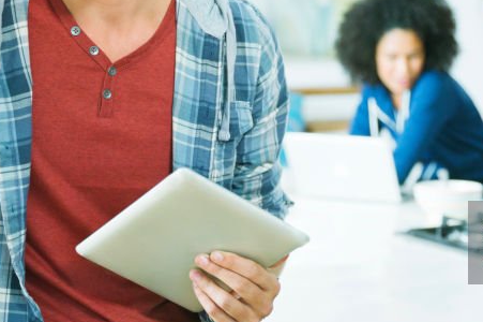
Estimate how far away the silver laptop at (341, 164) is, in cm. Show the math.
Edges: (284, 169), (397, 176)
Physical size ≈ 29.9 cm
Apparent size = √((397 − 284)² + (176 − 169)²) = 113 px
Focal length ≈ 1020 px
Depth = focal length × physical size / apparent size = 1020 × 29.9 / 113 = 269.9 cm
